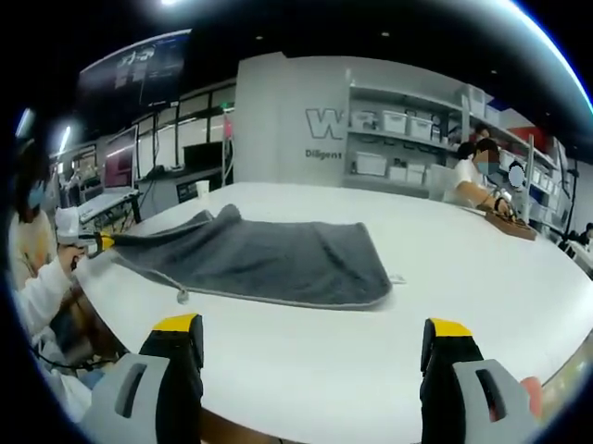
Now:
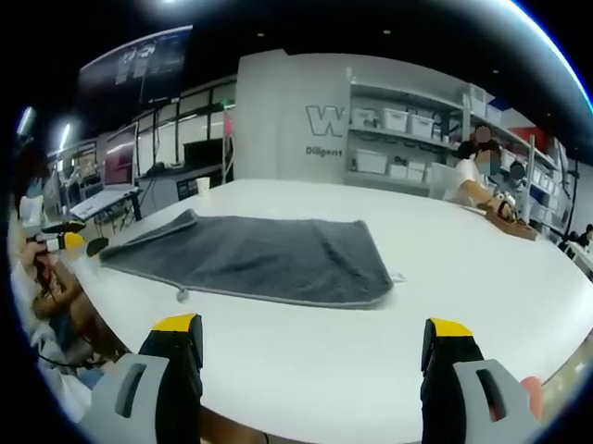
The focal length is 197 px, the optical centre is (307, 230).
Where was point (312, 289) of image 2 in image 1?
[312, 291]
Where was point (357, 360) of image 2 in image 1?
[356, 360]
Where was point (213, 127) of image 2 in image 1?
[213, 130]
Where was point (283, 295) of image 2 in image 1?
[282, 297]
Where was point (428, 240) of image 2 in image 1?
[427, 242]
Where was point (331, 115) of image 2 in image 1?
[330, 117]
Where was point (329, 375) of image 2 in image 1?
[329, 375]
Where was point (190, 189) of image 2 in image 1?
[190, 192]
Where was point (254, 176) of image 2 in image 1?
[254, 179]
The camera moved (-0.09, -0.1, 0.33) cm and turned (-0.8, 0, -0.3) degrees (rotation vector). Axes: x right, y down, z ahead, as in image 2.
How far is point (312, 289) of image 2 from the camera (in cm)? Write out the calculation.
In image 1: (312, 291)
Lens distortion: small
Without the rotation = (312, 291) rotated by (0.8, 0, 0.3) degrees = (312, 288)
Parallax in y = 288 - 289 = -1 px, too small to triangulate
Estimated depth ≈ 31.2 cm
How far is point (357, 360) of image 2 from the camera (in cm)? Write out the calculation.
In image 1: (356, 360)
Lens distortion: too large to triangulate
Estimated depth ≈ 19.5 cm
